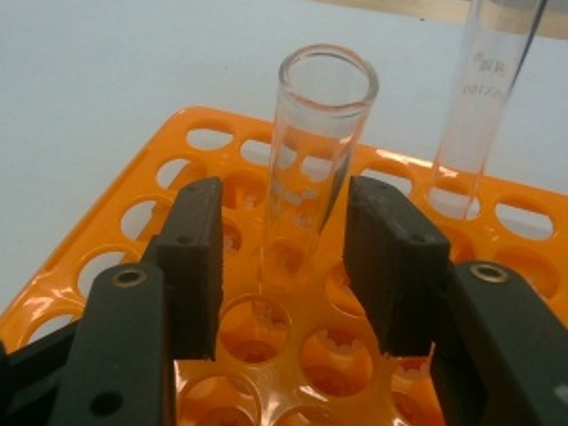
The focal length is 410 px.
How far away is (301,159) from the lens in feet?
0.23

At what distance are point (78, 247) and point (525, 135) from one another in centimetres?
24.0

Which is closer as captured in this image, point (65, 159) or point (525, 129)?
point (65, 159)

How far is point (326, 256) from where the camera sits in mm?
122

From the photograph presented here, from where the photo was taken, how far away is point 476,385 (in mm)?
69

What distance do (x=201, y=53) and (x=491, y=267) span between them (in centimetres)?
25.9

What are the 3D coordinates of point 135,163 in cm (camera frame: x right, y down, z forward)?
(-5.3, -1.8, 14.3)

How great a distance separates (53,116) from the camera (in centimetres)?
23.4

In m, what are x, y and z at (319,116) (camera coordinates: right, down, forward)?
(0.005, -0.014, 0.061)

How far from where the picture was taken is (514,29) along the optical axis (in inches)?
3.68

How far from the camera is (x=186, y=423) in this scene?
9.3 cm

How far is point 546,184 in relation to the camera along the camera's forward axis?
0.22 meters

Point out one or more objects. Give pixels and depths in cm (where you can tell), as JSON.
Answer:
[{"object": "counter", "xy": [46, 103], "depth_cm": 24.1}, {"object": "orange rack", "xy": [538, 273], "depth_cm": 12.6}, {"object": "upright glass tube", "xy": [319, 148]}]

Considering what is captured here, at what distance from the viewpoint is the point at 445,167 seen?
0.13 metres

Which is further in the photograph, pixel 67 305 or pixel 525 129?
pixel 525 129

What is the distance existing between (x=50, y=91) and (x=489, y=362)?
0.28 m

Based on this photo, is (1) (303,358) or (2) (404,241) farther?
(1) (303,358)

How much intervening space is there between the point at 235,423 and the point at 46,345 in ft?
0.16
